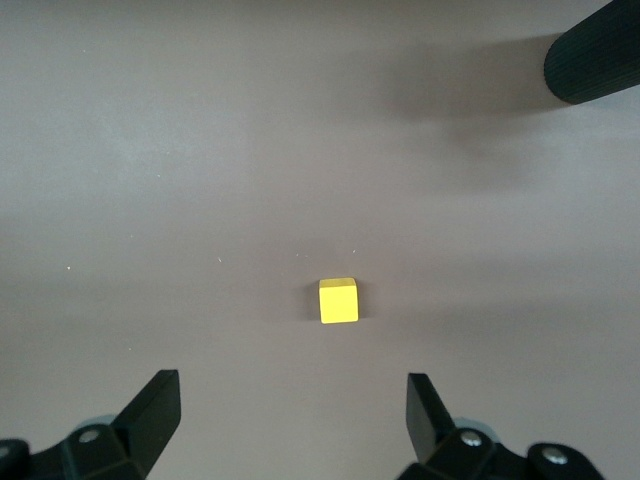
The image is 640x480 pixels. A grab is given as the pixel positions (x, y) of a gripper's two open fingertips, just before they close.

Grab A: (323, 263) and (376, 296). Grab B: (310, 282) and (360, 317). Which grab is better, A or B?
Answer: B

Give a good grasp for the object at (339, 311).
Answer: [[313, 299], [362, 296]]

